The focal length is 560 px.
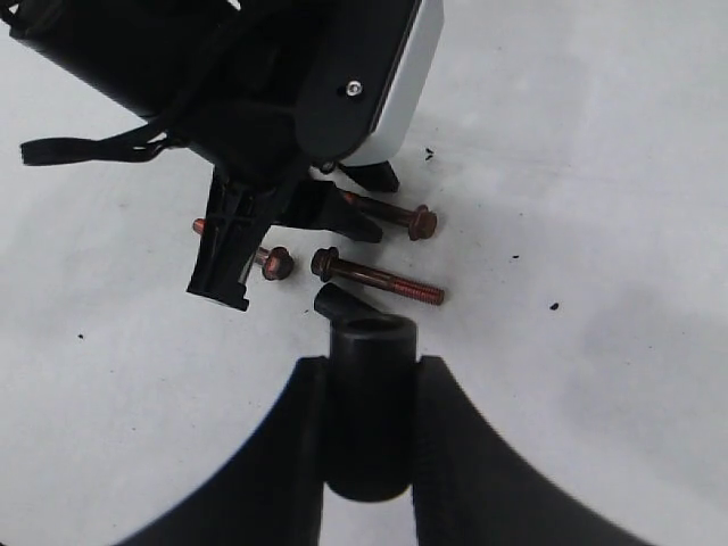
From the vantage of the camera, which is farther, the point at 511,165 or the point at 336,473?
the point at 511,165

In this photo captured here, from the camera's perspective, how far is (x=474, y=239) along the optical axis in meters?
0.30

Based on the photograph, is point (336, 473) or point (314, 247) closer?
point (336, 473)

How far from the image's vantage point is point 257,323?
31.9 cm

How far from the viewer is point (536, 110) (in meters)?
0.32

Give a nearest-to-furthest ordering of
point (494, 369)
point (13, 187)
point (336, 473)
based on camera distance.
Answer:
point (336, 473)
point (494, 369)
point (13, 187)

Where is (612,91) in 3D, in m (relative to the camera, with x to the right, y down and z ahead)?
(0.135, -0.087, 0.312)

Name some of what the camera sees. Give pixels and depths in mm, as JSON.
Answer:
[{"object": "upright black sleeve", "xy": [370, 398], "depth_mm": 113}]

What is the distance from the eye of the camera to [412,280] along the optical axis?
29.8 cm

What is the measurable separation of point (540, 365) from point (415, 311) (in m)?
0.07

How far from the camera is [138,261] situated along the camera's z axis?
35.5cm

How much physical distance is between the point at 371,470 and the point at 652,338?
0.20m

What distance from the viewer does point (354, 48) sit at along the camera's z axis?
0.17 meters

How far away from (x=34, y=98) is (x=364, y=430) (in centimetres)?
43.6

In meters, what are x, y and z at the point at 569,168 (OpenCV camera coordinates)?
(0.108, -0.043, 0.303)

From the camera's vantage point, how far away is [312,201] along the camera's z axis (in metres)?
0.25

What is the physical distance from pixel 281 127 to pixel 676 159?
20.7 centimetres

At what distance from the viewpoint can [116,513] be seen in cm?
30.2
